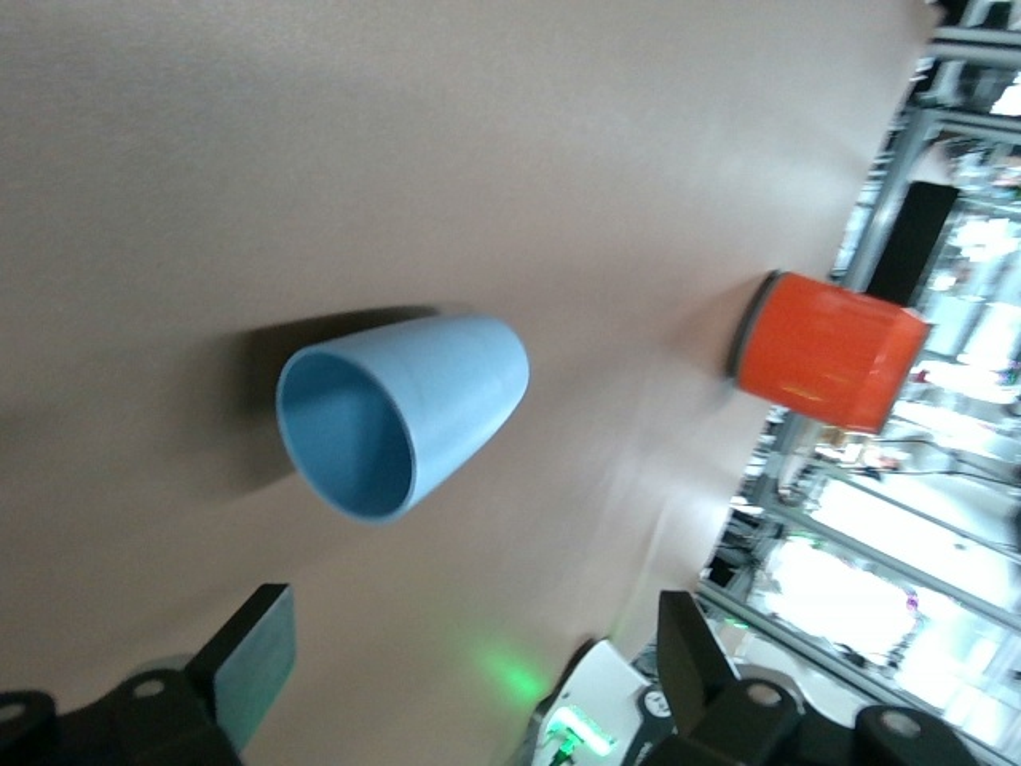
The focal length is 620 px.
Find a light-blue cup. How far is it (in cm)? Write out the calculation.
Position in the image: (367, 431)
Edge pixels: (288, 449), (526, 387)
Apparent span = sqrt((526 - 288)^2 + (449 - 387)^2) = 246 px
True span: about 11.6 cm
Distance = focal length * true span / apparent span = 620 * 11.6 / 246 = 29.2 cm
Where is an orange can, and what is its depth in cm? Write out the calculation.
Position in the image: (823, 350)
Edge pixels: (805, 413), (847, 291)
Apparent span = sqrt((847 - 805)^2 + (413 - 291)^2) = 129 px
True span: about 16.6 cm
Distance = focal length * true span / apparent span = 620 * 16.6 / 129 = 79.8 cm
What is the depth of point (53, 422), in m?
0.196
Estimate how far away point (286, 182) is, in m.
0.227
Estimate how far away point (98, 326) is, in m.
0.196
